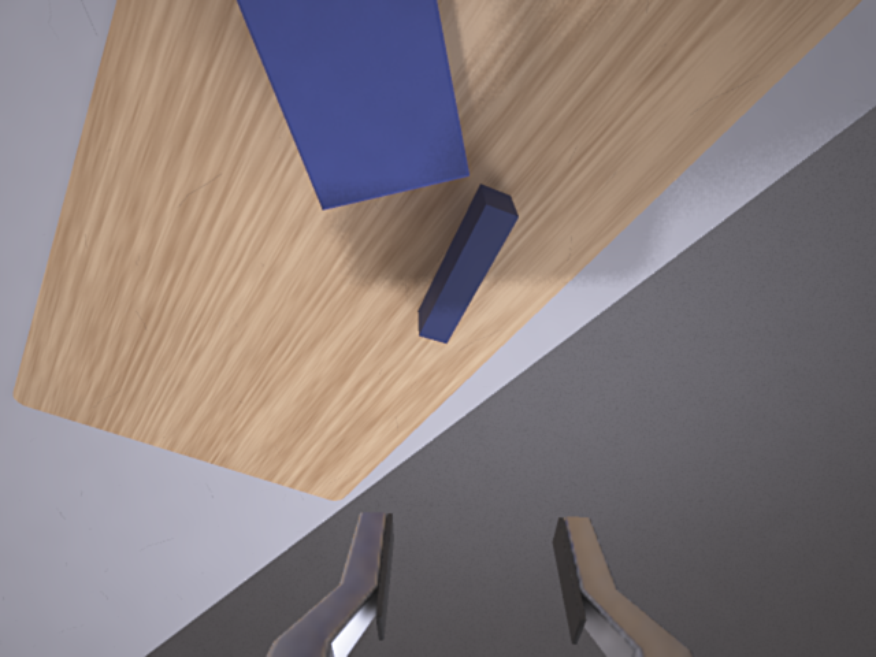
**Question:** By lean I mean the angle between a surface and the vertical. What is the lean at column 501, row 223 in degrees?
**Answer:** 90

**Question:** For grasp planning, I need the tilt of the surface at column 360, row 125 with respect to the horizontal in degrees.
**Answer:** 0

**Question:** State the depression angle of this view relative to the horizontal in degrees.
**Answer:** 50

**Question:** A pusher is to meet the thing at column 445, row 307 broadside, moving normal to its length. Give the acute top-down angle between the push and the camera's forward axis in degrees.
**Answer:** 67

